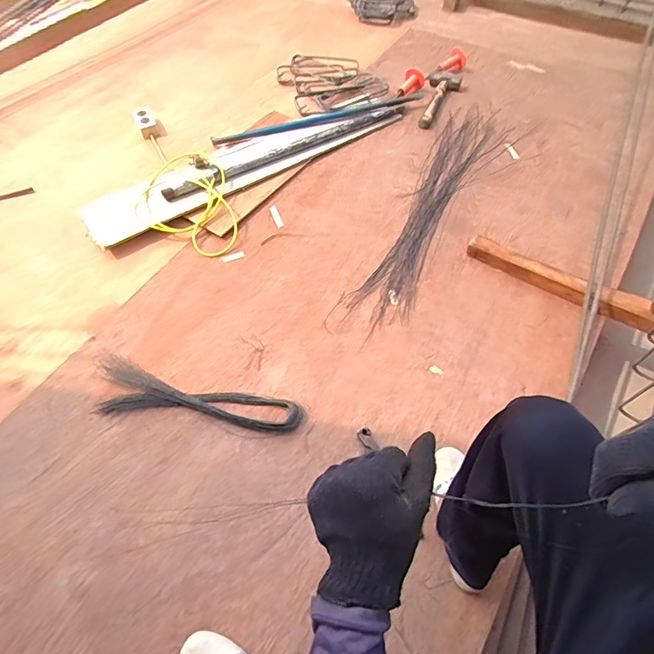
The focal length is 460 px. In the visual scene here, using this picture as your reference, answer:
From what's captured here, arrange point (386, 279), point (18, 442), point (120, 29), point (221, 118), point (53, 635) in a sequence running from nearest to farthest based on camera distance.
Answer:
point (53, 635)
point (18, 442)
point (386, 279)
point (221, 118)
point (120, 29)

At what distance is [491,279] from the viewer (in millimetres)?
1209

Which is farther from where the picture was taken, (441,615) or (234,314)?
(234,314)

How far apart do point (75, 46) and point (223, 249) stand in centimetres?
152.9

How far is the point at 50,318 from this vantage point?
3.680 ft

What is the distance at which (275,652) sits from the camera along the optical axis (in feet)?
2.558

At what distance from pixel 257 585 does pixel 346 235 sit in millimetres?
877

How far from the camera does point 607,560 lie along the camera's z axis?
1.441 ft

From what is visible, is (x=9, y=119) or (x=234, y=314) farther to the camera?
(x=9, y=119)

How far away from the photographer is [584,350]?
3.459 feet

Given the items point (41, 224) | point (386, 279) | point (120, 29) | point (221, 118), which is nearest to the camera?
point (386, 279)

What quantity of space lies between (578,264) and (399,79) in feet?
3.365

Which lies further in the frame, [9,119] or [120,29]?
[120,29]

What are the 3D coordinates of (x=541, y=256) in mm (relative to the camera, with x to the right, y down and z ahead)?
(584, -191, 1246)

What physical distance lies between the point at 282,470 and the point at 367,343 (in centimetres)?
35.1

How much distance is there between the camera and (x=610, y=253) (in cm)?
117.2

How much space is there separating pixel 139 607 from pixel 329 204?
42.04 inches

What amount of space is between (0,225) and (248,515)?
1.116m

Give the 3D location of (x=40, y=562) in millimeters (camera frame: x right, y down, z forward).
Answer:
(-519, 428, 851)

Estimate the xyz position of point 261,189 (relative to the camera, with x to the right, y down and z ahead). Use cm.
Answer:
(-19.6, -41.2, 138.1)

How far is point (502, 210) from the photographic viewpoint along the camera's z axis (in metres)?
1.359

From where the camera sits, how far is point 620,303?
113.1cm

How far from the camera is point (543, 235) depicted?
1302 millimetres
